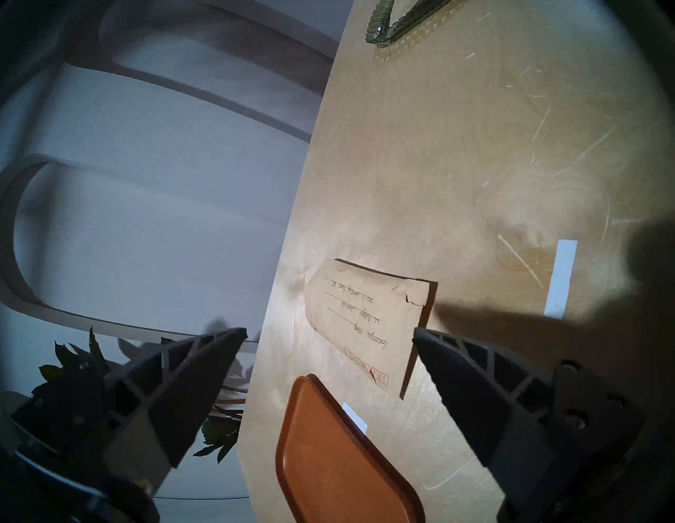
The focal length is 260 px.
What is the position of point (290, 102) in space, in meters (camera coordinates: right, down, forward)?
(-0.277, -1.043, 1.613)

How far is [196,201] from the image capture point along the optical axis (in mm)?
1390

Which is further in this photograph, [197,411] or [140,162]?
[140,162]

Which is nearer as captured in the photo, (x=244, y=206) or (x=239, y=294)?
(x=244, y=206)

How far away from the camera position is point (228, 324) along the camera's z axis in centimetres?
153.7

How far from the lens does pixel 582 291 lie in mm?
112

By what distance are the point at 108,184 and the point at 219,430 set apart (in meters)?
1.352

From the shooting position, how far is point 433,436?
0.167m

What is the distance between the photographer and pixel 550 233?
5.24 inches

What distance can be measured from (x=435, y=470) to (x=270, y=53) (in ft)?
6.876

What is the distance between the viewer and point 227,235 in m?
1.489

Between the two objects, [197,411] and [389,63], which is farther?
[389,63]

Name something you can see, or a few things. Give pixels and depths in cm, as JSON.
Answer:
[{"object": "tan envelope", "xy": [369, 321], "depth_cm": 22.6}, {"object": "smaller white strip", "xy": [355, 417], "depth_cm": 24.2}, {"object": "orange tray", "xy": [339, 455], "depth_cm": 24.2}, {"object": "white tape strip", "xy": [560, 279], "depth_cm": 12.4}]

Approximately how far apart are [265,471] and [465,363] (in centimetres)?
49.0

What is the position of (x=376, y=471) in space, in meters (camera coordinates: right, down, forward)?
(0.035, 0.170, 0.185)

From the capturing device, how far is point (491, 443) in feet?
0.203

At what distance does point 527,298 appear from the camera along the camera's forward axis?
0.452 ft

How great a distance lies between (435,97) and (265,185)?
129.8 centimetres
